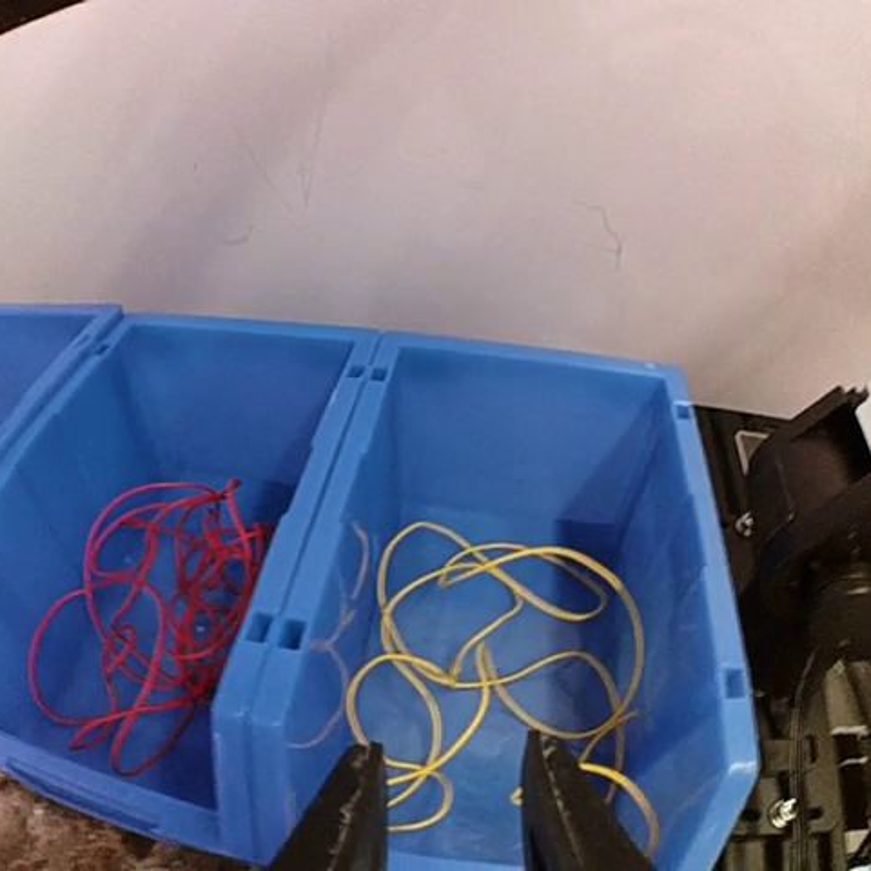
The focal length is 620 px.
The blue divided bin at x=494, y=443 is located 24 centimeters from the end effector's fingertips.
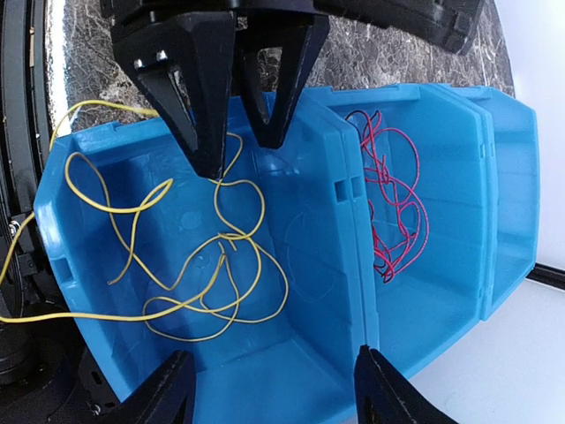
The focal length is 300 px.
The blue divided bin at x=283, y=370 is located 17 centimeters from the end effector's fingertips.
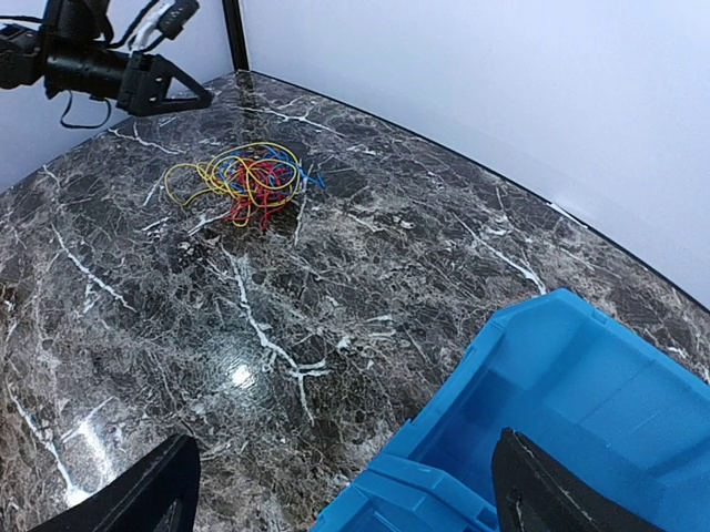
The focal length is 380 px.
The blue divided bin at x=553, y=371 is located 23 centimeters from the end effector's fingertips.
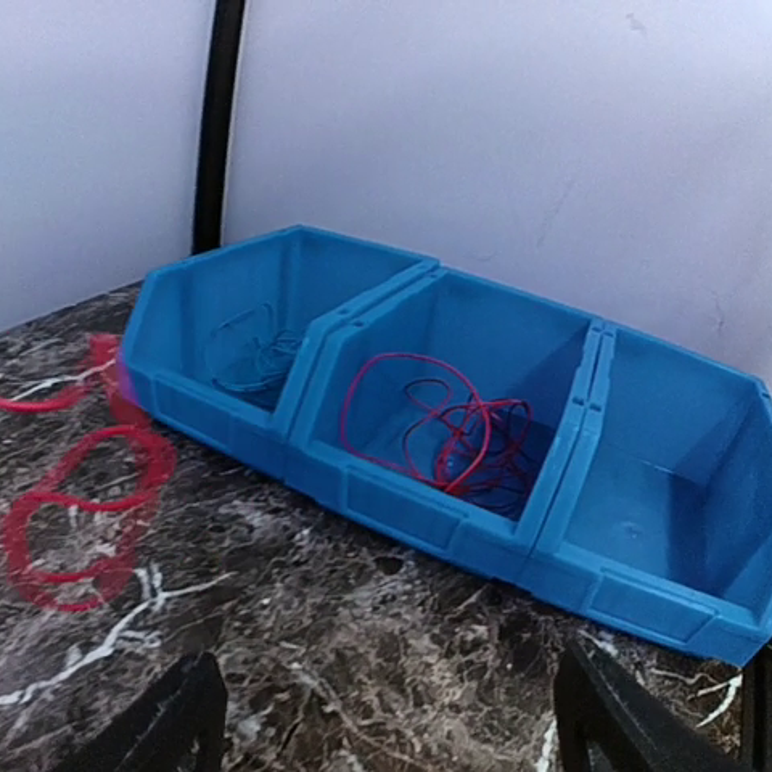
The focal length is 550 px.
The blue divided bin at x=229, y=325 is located 41 centimeters from the end effector's fingertips.
